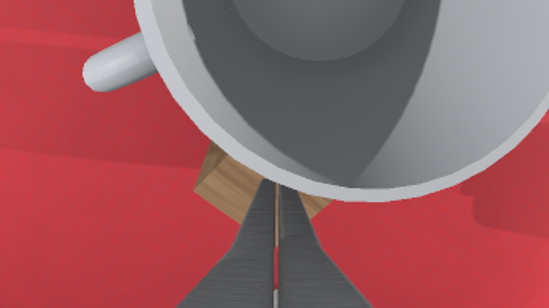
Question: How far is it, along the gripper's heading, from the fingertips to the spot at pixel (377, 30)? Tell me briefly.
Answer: That'd be 0.07 meters.

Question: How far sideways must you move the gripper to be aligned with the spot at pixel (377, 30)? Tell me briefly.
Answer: 0.04 meters to the right, more or less.

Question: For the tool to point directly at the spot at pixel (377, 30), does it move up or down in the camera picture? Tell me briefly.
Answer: Up, as the camera sees it.

